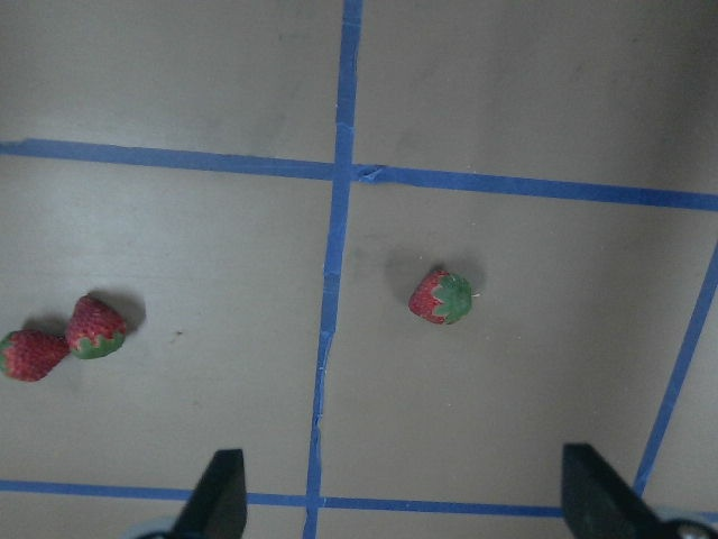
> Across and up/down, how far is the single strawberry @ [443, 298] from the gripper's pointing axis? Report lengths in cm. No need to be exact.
3 to the right, then 3 up
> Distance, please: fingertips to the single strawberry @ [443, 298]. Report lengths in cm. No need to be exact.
14
